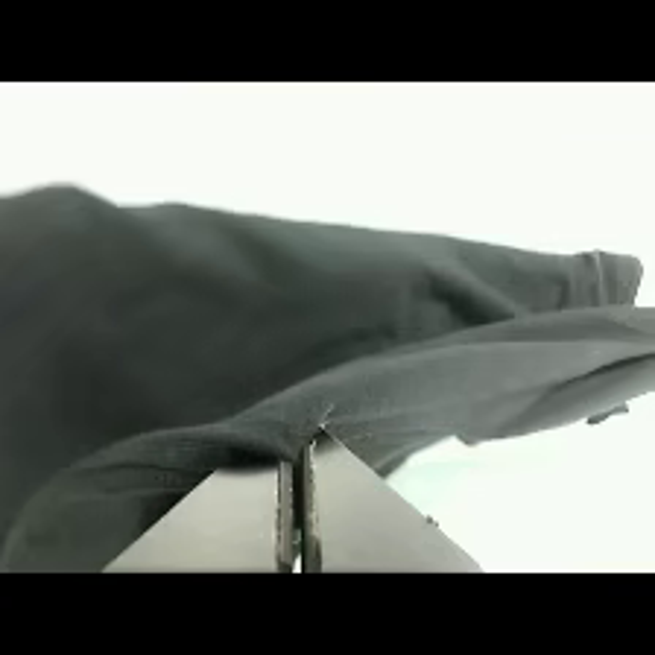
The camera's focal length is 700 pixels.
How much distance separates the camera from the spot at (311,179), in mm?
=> 364 mm
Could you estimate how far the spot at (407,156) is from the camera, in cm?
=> 41.9 cm
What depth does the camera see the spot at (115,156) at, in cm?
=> 28.2 cm
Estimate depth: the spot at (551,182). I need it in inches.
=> 21.7 in
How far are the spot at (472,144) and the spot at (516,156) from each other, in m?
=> 0.059 m
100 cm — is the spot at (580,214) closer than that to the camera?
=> yep
